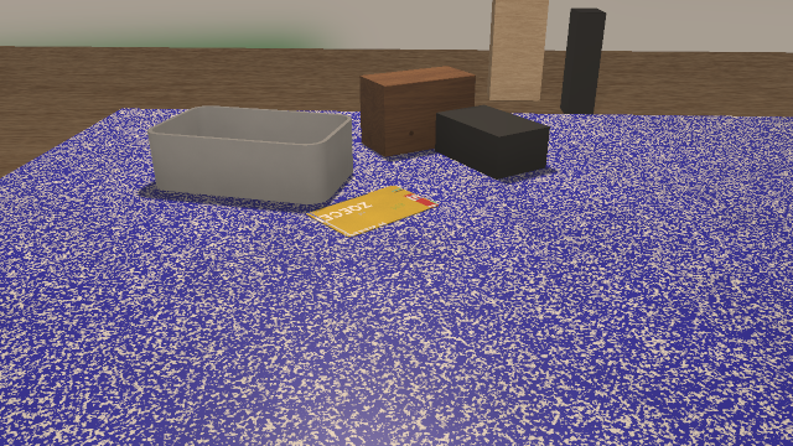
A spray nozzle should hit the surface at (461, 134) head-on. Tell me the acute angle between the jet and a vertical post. ~90 degrees
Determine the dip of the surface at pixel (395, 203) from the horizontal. ~0 degrees
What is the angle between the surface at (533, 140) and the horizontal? ~90 degrees
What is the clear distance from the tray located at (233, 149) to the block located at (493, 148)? ~3.5 in
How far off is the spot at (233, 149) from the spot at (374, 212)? ~4.6 in
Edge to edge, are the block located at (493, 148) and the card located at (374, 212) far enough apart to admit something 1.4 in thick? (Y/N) Y
